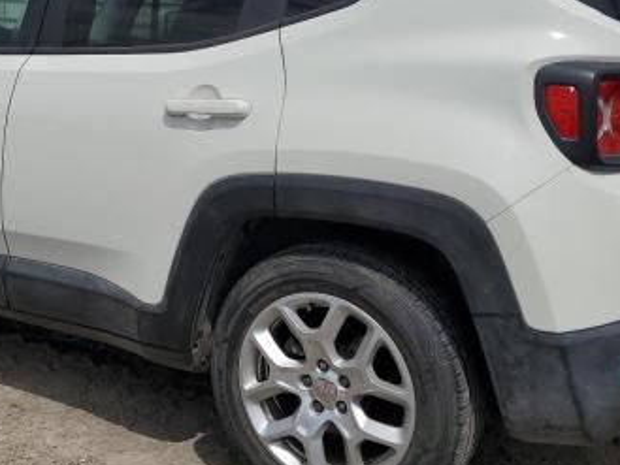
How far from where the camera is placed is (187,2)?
3090 mm

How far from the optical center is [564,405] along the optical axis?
260 cm

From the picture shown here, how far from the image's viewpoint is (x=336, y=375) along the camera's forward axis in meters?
2.85

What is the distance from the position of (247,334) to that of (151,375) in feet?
3.78

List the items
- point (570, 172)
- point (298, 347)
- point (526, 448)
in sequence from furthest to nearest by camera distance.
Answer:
point (526, 448), point (298, 347), point (570, 172)

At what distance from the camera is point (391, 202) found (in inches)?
105

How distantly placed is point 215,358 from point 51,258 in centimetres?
73

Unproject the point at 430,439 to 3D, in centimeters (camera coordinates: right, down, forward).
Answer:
(32, 55, 272)

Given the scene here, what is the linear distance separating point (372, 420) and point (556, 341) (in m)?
0.59

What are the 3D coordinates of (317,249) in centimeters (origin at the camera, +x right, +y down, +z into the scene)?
(2, 5, 287)

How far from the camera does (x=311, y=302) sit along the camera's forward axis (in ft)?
9.33

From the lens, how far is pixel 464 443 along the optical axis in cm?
275

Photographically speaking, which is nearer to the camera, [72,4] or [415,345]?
[415,345]

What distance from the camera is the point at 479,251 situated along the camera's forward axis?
2576mm

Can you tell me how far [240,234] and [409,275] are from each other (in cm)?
54

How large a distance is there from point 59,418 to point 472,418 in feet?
5.22

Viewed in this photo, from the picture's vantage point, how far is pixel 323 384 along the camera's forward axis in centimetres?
287

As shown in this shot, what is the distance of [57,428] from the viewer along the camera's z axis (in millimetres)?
3498

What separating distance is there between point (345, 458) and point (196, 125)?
1077mm

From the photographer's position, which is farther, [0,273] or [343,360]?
[0,273]

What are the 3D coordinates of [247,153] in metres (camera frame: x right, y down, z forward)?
(-0.18, -0.23, 2.86)

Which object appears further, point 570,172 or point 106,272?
point 106,272

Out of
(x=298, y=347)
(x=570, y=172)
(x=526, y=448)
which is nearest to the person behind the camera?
(x=570, y=172)
